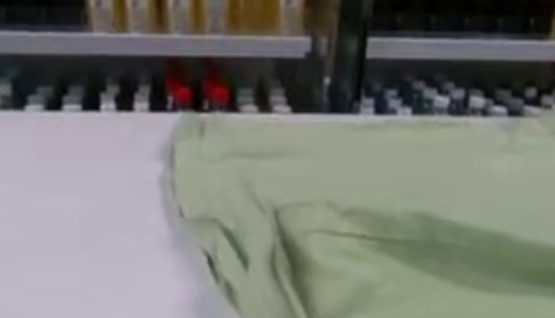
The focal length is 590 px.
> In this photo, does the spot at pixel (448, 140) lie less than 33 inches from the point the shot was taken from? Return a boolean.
true
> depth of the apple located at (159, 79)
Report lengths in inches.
I'd need a view that shows the apple, and this one doesn't.
